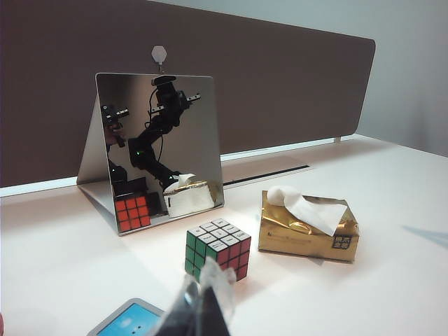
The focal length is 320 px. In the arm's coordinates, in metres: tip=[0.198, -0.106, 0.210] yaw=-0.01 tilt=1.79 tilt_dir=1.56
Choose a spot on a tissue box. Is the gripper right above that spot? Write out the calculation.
Tissue box: at (308, 232)
Spot straight below the gripper: below the image
Error right in the image: about 0.119 m
Error up in the image: about 0.311 m
Image right, in the arm's axes = (cos(yaw), sin(yaw)) = (cos(-0.01), sin(-0.01)) = (1.000, -0.010)
Image up, in the arm's axes = (-sin(yaw), cos(yaw)) = (0.010, 1.000)
Move = error right * image right + error up * image up = 0.119 * (1.000, -0.010) + 0.311 * (0.010, 1.000) = (0.122, 0.310) m
Target = tip + move = (0.198, -0.106) + (0.122, 0.310) = (0.320, 0.204) m
Length of the move = sqrt(0.122^2 + 0.310^2) = 0.333 m
Lined up (within 0.02 m)? 0.333 >= 0.02, so no
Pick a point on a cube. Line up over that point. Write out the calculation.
Cube: at (218, 248)
Spot straight below the gripper: below the image
Error right in the image: about -0.001 m
Error up in the image: about 0.233 m
Image right, in the arm's axes = (cos(yaw), sin(yaw)) = (cos(-0.01), sin(-0.01)) = (1.000, -0.010)
Image up, in the arm's axes = (-sin(yaw), cos(yaw)) = (0.010, 1.000)
Move = error right * image right + error up * image up = -0.001 * (1.000, -0.010) + 0.233 * (0.010, 1.000) = (0.001, 0.233) m
Target = tip + move = (0.198, -0.106) + (0.001, 0.233) = (0.199, 0.127) m
Length of the move = sqrt(0.001^2 + 0.233^2) = 0.233 m
Lined up before moving (within 0.02 m)? 0.233 >= 0.02, so no
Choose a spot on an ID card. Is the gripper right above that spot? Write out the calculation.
ID card: at (129, 323)
Spot straight below the gripper: below the image
Error right in the image: about -0.087 m
Error up in the image: about 0.179 m
Image right, in the arm's axes = (cos(yaw), sin(yaw)) = (cos(-0.01), sin(-0.01)) = (1.000, -0.010)
Image up, in the arm's axes = (-sin(yaw), cos(yaw)) = (0.010, 1.000)
Move = error right * image right + error up * image up = -0.087 * (1.000, -0.010) + 0.179 * (0.010, 1.000) = (-0.085, 0.180) m
Target = tip + move = (0.198, -0.106) + (-0.085, 0.180) = (0.113, 0.074) m
Length of the move = sqrt((-0.085)^2 + 0.180^2) = 0.199 m
Lined up (within 0.02 m)? 0.199 >= 0.02, so no
